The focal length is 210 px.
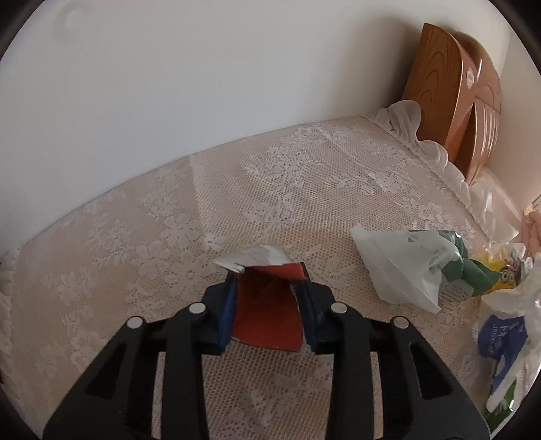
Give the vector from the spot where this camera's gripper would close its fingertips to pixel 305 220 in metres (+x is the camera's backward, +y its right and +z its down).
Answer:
(-0.022, 0.029, -0.035)

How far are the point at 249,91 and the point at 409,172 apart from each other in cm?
19.4

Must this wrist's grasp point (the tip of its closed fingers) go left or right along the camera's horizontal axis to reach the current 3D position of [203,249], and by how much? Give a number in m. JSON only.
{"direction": "left", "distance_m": 0.044}

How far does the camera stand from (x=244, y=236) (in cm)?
14.5

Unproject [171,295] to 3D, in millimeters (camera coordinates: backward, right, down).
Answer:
(-118, -61, 49)

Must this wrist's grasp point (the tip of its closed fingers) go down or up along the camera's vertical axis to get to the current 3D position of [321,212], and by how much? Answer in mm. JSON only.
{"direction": "up", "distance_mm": 41}

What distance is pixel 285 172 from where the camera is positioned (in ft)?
0.602

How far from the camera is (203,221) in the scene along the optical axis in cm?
15.2

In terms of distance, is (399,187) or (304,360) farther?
(399,187)

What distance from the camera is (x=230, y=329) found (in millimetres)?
80

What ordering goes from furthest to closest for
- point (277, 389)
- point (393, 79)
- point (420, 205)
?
point (393, 79), point (420, 205), point (277, 389)

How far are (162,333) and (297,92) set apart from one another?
24.1 centimetres

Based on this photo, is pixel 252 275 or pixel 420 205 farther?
pixel 420 205

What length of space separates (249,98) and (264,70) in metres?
0.034

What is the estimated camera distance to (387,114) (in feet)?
0.818

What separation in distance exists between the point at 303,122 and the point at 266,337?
0.772ft

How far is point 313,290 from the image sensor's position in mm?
89

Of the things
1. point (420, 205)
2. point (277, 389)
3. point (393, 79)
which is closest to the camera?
point (277, 389)

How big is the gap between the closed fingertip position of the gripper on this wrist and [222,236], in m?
0.042

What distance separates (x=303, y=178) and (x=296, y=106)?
0.328 ft

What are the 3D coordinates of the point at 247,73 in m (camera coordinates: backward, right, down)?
(-0.162, -0.018, -0.139)

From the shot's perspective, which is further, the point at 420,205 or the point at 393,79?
the point at 393,79

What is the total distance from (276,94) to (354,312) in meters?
0.209

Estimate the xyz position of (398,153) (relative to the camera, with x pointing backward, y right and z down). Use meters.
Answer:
(-0.211, 0.164, -0.082)

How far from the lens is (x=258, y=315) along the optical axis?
9.7 centimetres

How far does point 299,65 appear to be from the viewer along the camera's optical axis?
17.2 centimetres

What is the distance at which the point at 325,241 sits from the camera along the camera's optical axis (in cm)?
14.2
